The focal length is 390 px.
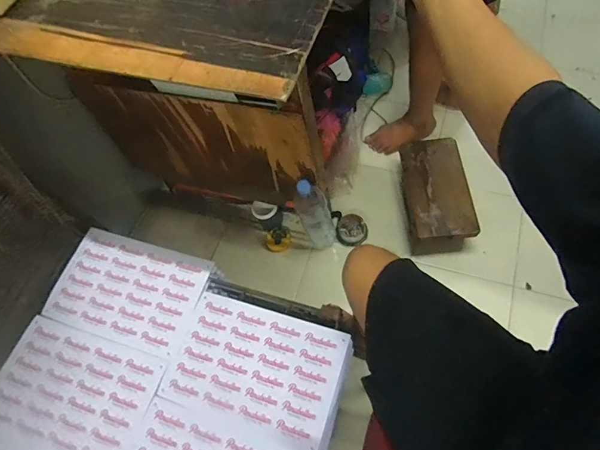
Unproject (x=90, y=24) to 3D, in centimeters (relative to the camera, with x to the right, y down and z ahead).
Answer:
(-29.6, -28.5, 58.4)

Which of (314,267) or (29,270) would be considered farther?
(314,267)

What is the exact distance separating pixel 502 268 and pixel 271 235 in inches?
27.45

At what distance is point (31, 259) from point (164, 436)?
522 mm

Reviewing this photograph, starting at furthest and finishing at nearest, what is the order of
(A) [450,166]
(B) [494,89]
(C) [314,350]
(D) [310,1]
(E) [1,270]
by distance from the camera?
(A) [450,166], (E) [1,270], (C) [314,350], (D) [310,1], (B) [494,89]

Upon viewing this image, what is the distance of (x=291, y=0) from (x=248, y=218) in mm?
798

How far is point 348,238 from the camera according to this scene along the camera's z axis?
47.32 inches

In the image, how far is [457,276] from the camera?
1129mm

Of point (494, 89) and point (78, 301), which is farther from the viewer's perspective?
point (78, 301)

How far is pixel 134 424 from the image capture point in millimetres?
746

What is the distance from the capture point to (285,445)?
0.681 metres

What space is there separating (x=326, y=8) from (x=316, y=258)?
78.8 centimetres

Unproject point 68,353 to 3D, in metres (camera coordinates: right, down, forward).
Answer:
(-0.464, 0.260, 0.831)

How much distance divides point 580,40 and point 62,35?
1.748m

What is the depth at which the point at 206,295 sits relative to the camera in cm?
84.2

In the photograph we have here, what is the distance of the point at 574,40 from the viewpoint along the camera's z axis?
1.470 meters

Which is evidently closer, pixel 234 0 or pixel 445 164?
pixel 234 0

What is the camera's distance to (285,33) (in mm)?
520

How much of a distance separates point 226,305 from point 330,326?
22.3 cm

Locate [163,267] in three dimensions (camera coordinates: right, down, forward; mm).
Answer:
(-295, 93, 884)

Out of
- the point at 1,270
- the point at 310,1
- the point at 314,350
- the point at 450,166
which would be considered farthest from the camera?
the point at 450,166

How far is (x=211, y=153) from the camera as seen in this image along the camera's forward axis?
1.036 meters

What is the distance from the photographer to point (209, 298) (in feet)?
2.755
